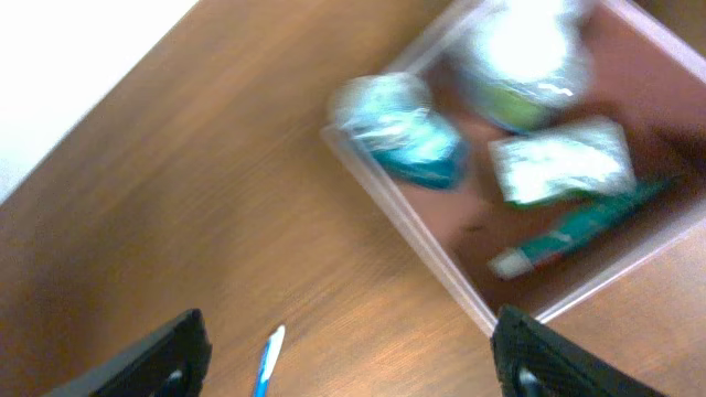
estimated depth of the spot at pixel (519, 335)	8.2 centimeters
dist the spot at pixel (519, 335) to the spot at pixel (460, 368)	27.4 centimeters
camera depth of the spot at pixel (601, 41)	26.4 centimeters
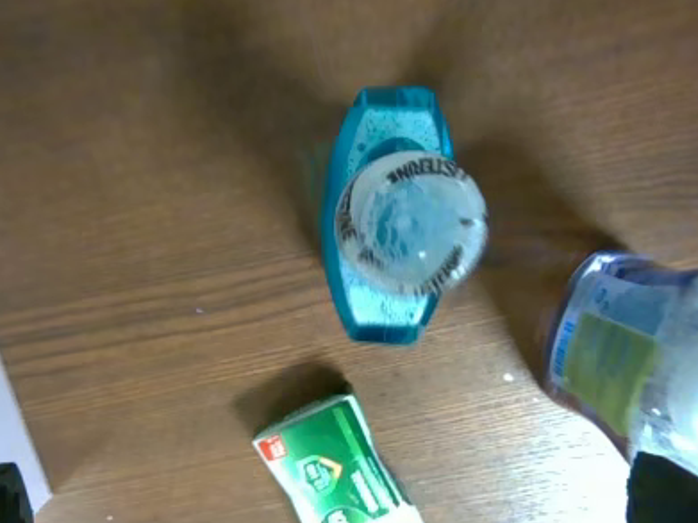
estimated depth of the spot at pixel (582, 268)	29.6 centimeters
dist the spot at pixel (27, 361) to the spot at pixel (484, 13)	29.7 centimeters
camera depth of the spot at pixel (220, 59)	28.9 centimeters
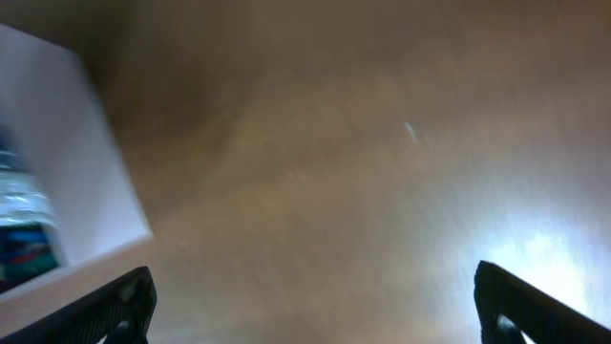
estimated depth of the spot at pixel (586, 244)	24.8 centimeters
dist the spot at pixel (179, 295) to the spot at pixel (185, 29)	24.5 centimeters
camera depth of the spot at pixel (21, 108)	22.9 centimeters
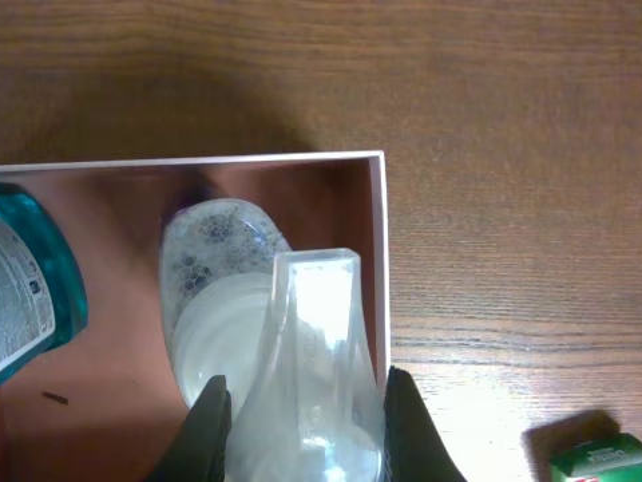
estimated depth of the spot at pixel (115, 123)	21.8 centimeters
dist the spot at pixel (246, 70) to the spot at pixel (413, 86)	9.1 centimeters
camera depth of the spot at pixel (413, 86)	24.3 centimeters
